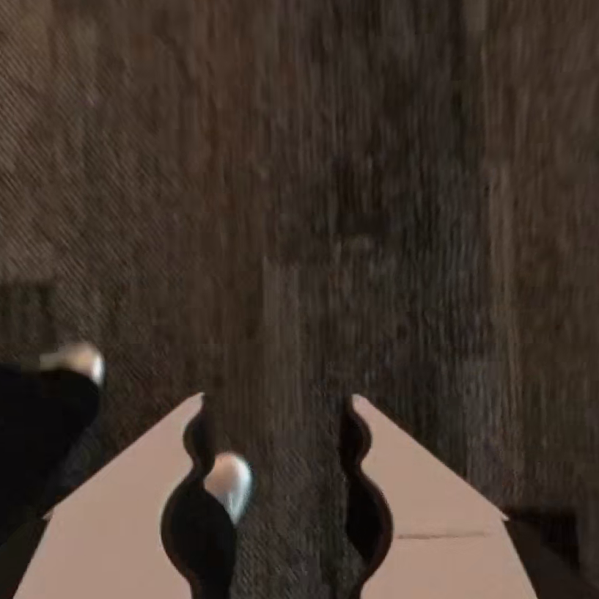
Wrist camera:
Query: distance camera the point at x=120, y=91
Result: About 78.6 cm
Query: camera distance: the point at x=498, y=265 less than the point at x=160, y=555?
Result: No
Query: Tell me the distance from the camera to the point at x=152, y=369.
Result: About 68.6 cm
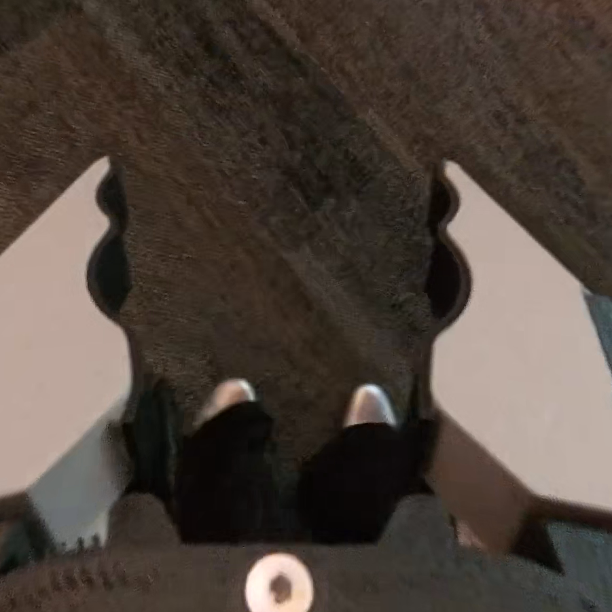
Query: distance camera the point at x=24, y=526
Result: About 6.3 cm
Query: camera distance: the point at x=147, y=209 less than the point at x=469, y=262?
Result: No
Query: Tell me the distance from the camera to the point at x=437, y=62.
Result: About 90.9 cm
